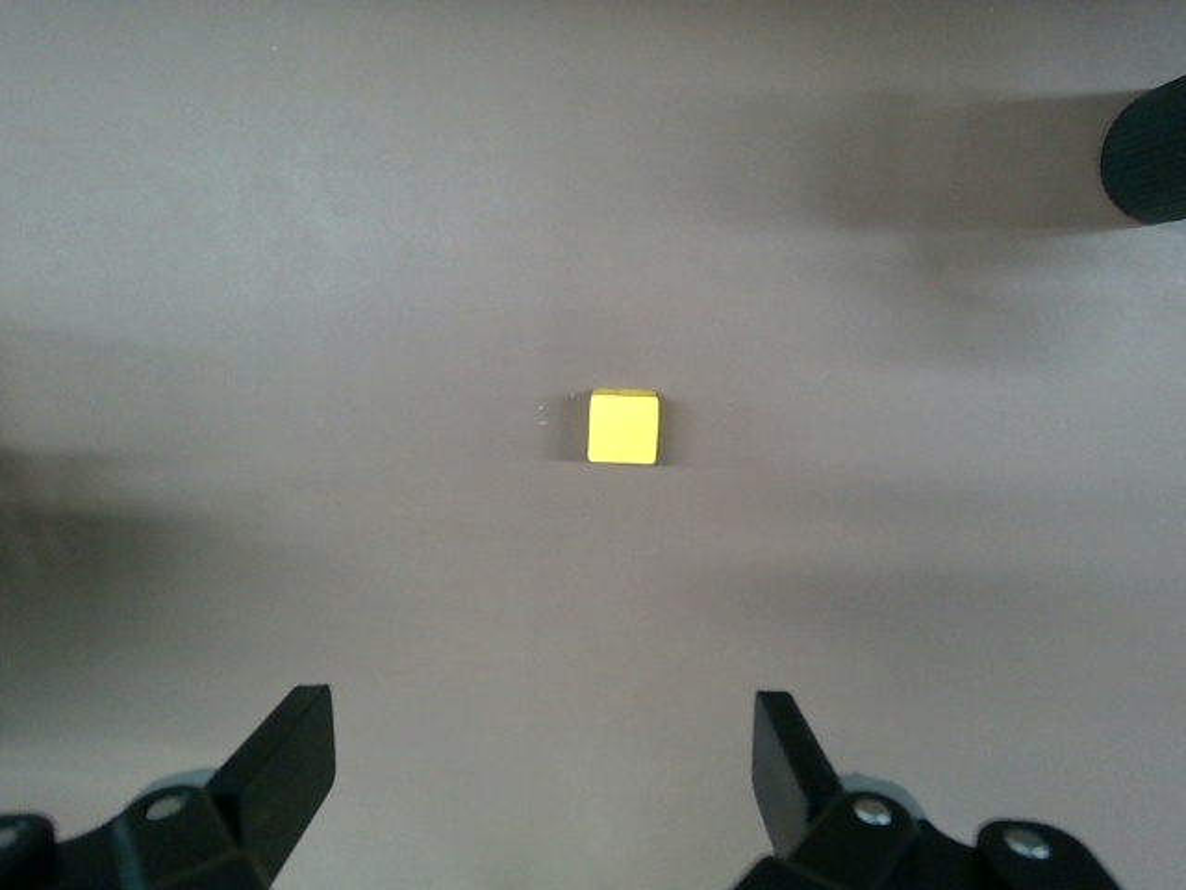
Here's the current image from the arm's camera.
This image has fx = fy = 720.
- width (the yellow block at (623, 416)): 0.048 m
